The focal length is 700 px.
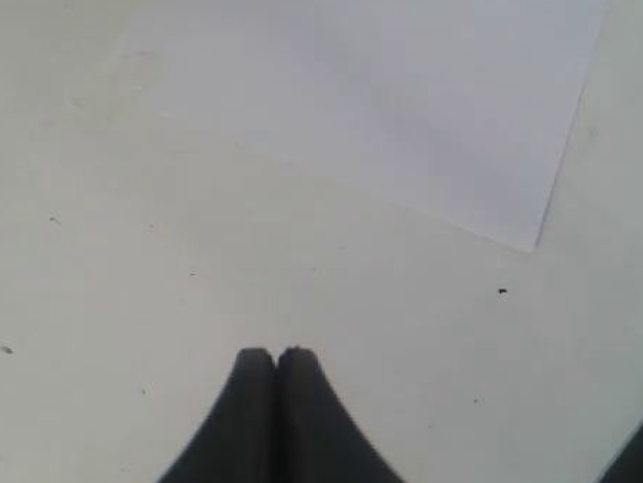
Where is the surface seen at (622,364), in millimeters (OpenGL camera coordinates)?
(125, -51, -312)

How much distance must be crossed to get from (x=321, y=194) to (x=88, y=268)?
4.27 inches

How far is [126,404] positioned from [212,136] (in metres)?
0.123

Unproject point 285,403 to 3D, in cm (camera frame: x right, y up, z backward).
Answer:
(-0.5, -2.2, -9.6)

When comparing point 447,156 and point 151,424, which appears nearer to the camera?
point 151,424

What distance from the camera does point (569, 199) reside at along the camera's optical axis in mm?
326

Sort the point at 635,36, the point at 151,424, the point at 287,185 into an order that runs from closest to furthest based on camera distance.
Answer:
the point at 151,424
the point at 287,185
the point at 635,36

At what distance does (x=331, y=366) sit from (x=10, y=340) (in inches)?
5.36

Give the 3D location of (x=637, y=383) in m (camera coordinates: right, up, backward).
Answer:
(0.131, -0.059, -0.310)

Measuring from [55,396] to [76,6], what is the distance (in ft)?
0.595

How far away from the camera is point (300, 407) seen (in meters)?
0.095

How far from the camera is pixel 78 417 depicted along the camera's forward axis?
0.289 meters

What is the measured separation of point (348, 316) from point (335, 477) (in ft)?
0.747

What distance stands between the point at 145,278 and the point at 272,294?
5.6 cm

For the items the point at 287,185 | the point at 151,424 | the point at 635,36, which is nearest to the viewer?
the point at 151,424

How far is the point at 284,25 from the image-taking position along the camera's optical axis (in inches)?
13.09

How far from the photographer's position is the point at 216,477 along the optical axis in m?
0.078

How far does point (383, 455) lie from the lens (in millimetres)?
295

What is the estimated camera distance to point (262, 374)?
0.104 metres

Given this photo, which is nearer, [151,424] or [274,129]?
[151,424]

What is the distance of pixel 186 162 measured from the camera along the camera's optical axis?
12.44 inches

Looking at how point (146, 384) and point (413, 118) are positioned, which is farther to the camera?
point (413, 118)

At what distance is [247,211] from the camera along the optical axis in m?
0.313
